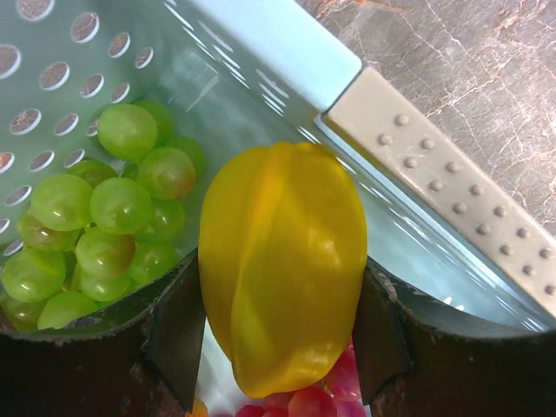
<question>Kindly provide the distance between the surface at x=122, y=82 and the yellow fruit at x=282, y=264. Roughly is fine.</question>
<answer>3 inches.</answer>
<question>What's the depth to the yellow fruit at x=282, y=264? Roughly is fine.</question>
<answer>4 inches.</answer>
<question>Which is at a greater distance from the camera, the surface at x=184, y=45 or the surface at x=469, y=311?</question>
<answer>The surface at x=469, y=311.</answer>
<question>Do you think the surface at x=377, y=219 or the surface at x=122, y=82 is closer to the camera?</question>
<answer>The surface at x=122, y=82.</answer>
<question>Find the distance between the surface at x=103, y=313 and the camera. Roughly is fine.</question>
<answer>3 inches.</answer>
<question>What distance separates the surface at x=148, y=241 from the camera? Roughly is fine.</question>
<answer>5 inches.</answer>
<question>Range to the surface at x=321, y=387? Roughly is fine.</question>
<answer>5 inches.</answer>
